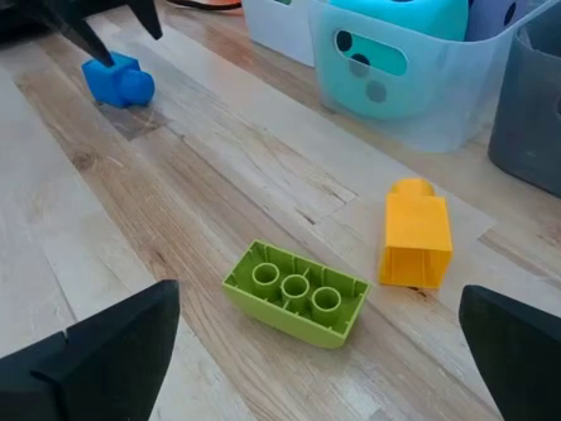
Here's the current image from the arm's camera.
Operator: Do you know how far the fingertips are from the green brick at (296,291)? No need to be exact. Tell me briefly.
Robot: The distance separating the green brick at (296,291) from the fingertips is 9 cm.
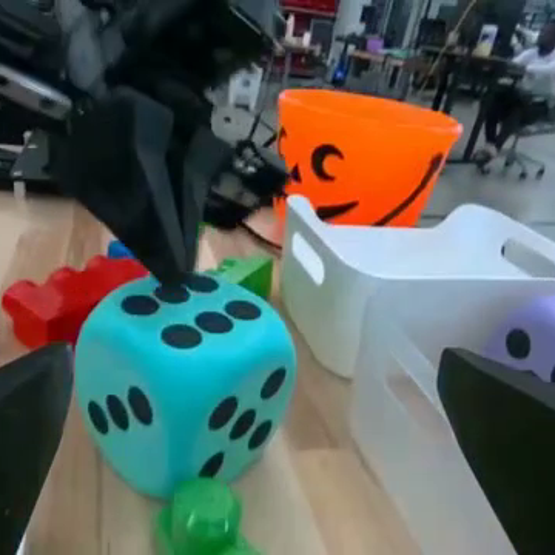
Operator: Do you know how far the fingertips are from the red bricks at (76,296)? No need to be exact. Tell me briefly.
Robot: The distance separating the red bricks at (76,296) from the fingertips is 23 cm.
